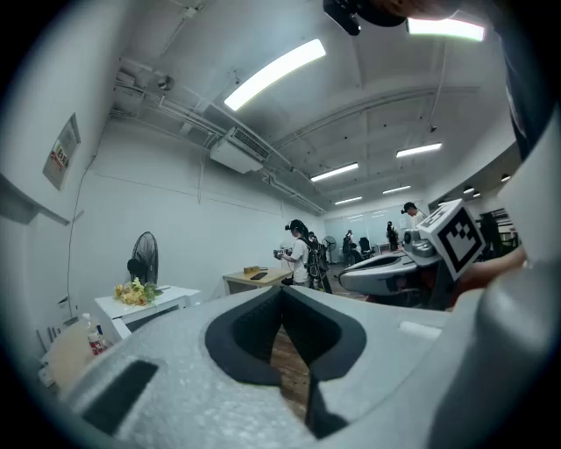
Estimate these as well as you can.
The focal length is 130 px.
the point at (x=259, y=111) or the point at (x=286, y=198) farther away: point at (x=286, y=198)
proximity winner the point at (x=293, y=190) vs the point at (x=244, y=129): point at (x=244, y=129)
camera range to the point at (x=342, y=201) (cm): 629
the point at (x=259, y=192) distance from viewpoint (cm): 356
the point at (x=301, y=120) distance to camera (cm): 227
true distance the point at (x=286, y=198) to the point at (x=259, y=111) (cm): 312
